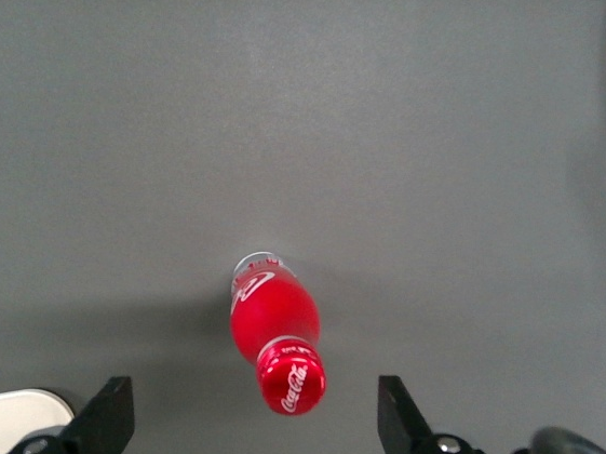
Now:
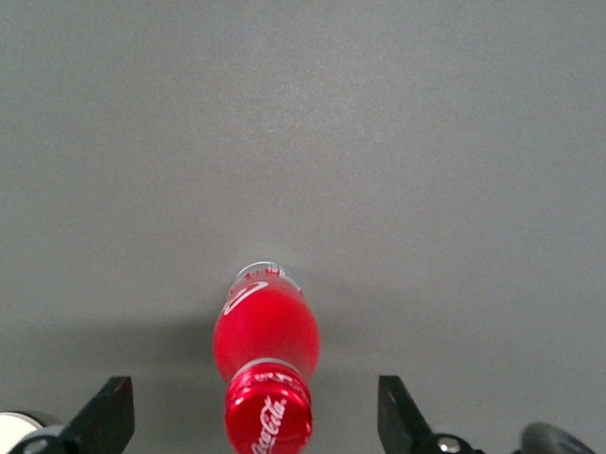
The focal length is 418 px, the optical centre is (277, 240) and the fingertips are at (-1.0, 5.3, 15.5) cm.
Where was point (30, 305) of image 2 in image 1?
[47, 291]
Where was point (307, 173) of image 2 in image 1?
[300, 173]
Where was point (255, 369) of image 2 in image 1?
[279, 344]
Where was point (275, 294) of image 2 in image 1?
[283, 283]
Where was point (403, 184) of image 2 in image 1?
[384, 183]
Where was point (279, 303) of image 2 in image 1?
[287, 291]
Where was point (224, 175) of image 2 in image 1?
[226, 174]
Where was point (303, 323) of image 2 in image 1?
[307, 308]
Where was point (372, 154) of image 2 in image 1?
[358, 156]
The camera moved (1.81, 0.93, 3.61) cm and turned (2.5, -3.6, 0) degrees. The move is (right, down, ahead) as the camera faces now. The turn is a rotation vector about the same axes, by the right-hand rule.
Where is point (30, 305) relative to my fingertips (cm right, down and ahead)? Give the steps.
Same point in image 1: (47, 291)
Lens distortion: small
With the camera's turn undone = (47, 291) rotated by (-2.5, 3.6, 0) degrees = (79, 308)
Parallax in x = 79 - 30 = 49 px
Pixels from centre = 79 - 277 = -198 px
Depth = (focal length * move right - pixels from centre * move ahead) / parallax = (418 * 1.81 - (-198) * 3.61) / 49 = (756.58 - (-714.78)) / 49 = 1471.36 / 49 = 30.0 cm
Right of the camera ~ -17.9 cm
Down from the camera ~ 4.7 cm
From the fingertips = (right, down, depth) - fingertips = (-17.9, 4.7, 30.0) - (-1.0, 5.3, 15.5) = (-16.9, -0.6, 14.5) cm
Would closing now pinch that exact spot? no
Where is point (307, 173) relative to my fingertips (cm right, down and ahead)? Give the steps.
Same point in image 1: (300, 173)
Lens distortion: small
With the camera's turn undone = (300, 173) rotated by (-2.5, 3.6, 0) degrees = (326, 191)
Parallax in x = 326 - 307 = 19 px
Pixels from centre = 326 - 277 = 49 px
Depth = (focal length * move right - pixels from centre * move ahead) / parallax = (418 * 1.81 - 49 * 3.61) / 19 = (756.58 - 176.89) / 19 = 579.69 / 19 = 30.5 cm
Right of the camera = (x - centre x) * depth / focal length = (307 - 277) * 30.5 / 418 = 2.2 cm
Down from the camera = (y - centre y) * depth / focal length = (173 - 240) * 30.5 / 418 = -4.9 cm
From the fingertips = (right, down, depth) - fingertips = (2.2, -4.9, 30.5) - (-1.0, 5.3, 15.5) = (3.2, -10.2, 15.0) cm
Would closing now pinch that exact spot? no
